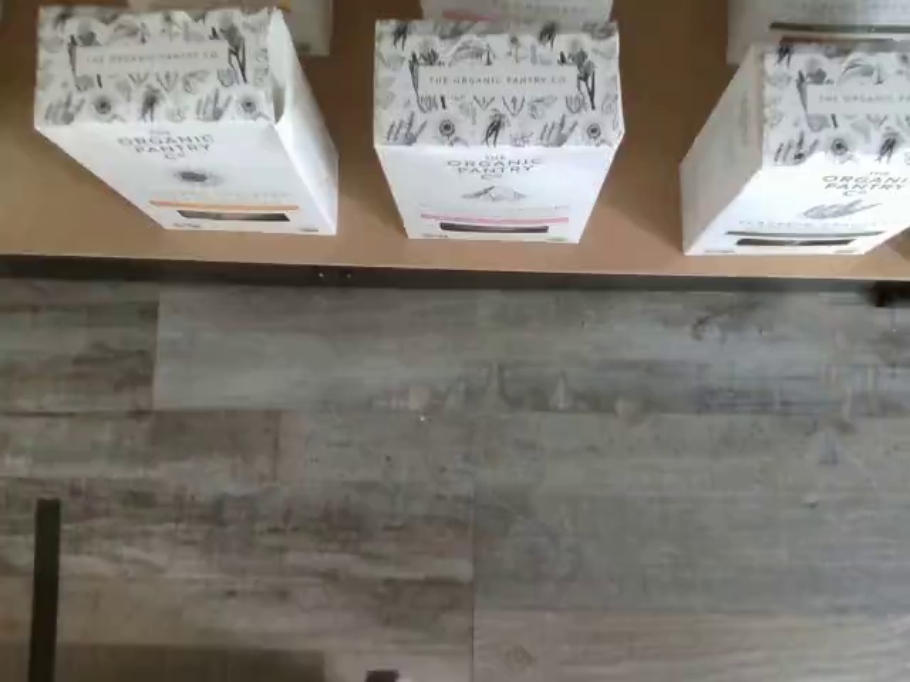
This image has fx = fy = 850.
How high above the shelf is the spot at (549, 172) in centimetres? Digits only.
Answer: 14.7
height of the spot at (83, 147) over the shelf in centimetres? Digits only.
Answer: 15.5
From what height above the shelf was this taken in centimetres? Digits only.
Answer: 58.2
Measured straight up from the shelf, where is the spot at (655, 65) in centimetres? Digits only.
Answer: 0.0
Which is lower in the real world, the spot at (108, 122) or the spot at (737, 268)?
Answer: spot at (737, 268)
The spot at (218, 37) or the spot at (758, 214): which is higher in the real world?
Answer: spot at (218, 37)
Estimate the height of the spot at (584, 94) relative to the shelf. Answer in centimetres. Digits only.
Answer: 18.5
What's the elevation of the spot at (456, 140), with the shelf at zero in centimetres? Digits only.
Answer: 18.0
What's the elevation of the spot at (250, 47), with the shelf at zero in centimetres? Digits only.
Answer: 18.8
